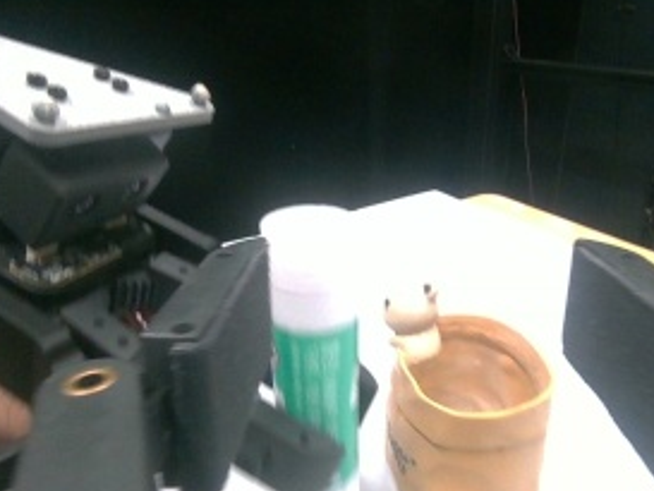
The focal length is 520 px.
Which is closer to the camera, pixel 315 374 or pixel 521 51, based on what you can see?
pixel 315 374

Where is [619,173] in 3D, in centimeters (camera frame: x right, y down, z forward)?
(82.9, -20.4, 141.7)

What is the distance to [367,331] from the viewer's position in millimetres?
390

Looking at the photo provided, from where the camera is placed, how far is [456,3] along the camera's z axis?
134.5 cm

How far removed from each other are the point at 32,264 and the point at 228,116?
1.04m

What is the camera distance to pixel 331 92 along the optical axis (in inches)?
49.42

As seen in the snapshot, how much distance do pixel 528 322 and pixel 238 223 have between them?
36.84 inches

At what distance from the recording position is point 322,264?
0.442 feet

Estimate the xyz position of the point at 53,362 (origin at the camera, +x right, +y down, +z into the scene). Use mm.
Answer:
(-71, 31, 140)

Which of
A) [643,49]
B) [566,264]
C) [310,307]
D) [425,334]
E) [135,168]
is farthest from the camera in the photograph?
[643,49]

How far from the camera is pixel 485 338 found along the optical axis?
26.1 cm

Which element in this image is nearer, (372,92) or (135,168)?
(135,168)

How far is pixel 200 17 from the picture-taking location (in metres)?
1.06

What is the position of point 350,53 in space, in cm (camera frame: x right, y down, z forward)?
(5.9, -46.2, 124.8)

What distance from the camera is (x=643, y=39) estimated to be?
1.27 meters

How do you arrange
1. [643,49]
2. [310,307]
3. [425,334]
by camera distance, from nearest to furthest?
[310,307], [425,334], [643,49]

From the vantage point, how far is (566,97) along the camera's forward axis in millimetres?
1323

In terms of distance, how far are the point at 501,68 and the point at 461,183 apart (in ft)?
1.13

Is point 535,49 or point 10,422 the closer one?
point 10,422

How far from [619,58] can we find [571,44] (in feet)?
0.47

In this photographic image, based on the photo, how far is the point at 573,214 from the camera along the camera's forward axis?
56.89 inches

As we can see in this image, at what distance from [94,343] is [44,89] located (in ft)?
0.23
